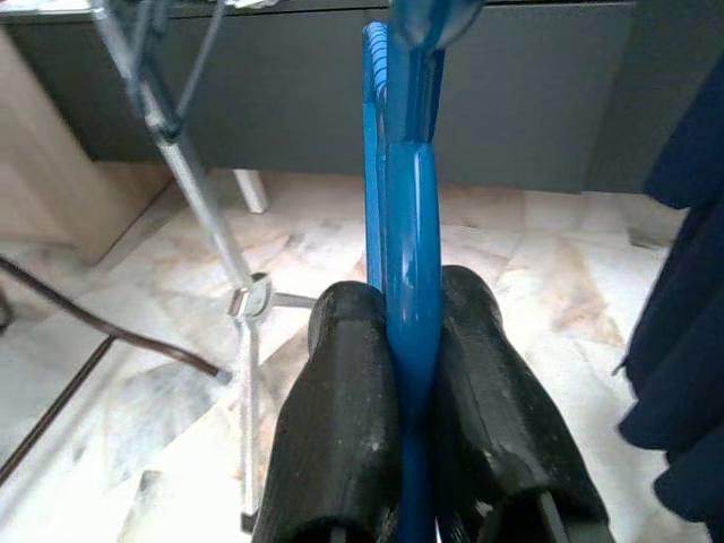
**Question:** Where along the depth axis is pixel column 125, row 236, counting from the camera in inches? No need to be exact.
**Answer:** 50 inches.

**Question:** Which of the two, pixel column 278, row 339 or pixel column 201, row 278, is further from the camera?
**Answer:** Pixel column 201, row 278.

**Question:** Is it more than 15 inches from the camera to pixel column 270, row 141? Return a boolean.
**Answer:** True

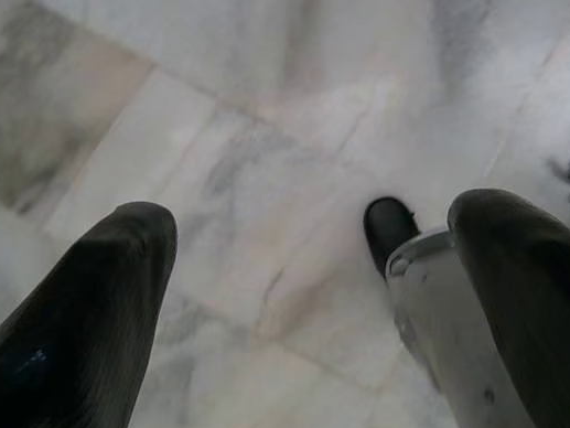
**Question:** Where along the depth axis is pixel column 153, row 234, counting from the camera in inches? No need to be exact.
**Answer:** 3 inches.

**Question:** Which of the two, pixel column 292, row 53 or pixel column 101, row 299, is further from the camera?
**Answer:** Pixel column 292, row 53.

**Question:** Is it more than 50 inches from the camera to pixel column 396, row 98? Return a boolean.
**Answer:** False

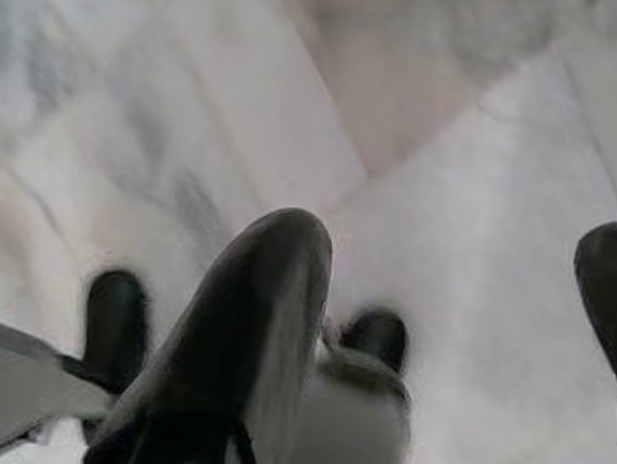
**Question:** Where along the depth axis is pixel column 228, row 138, counting from the camera in inches? No need to be exact.
**Answer:** 26 inches.

**Question:** Is it more than 55 inches from the camera to pixel column 218, row 168? Return a boolean.
**Answer:** False

